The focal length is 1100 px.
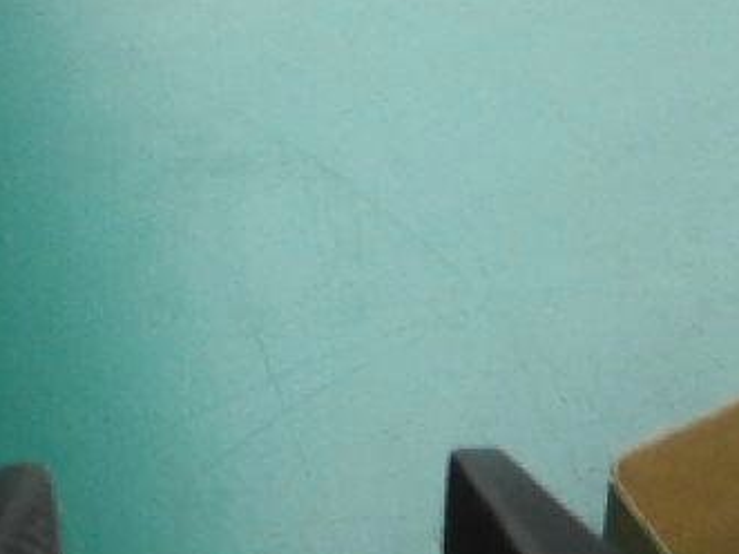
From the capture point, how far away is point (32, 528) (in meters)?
0.104

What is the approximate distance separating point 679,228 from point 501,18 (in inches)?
4.85

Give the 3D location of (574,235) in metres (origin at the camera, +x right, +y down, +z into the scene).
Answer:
(0.081, -0.017, 0.453)

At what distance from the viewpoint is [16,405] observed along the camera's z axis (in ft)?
1.333

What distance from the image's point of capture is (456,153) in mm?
468

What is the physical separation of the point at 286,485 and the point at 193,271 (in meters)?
0.095

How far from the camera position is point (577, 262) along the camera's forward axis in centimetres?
44.7

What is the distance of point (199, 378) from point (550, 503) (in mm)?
322

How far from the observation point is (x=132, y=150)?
460 mm

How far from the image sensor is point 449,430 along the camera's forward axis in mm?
414

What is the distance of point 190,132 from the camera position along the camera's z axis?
0.465 metres

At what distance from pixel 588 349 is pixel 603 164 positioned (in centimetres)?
8.4

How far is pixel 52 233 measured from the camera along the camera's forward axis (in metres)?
0.440

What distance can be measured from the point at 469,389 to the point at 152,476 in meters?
0.122

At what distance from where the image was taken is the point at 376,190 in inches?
18.01

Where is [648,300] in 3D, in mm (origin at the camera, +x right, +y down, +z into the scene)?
(106, 9, 442)

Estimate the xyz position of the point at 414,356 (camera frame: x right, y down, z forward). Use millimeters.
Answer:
(17, 30, 425)

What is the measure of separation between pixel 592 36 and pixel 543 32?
0.021 m
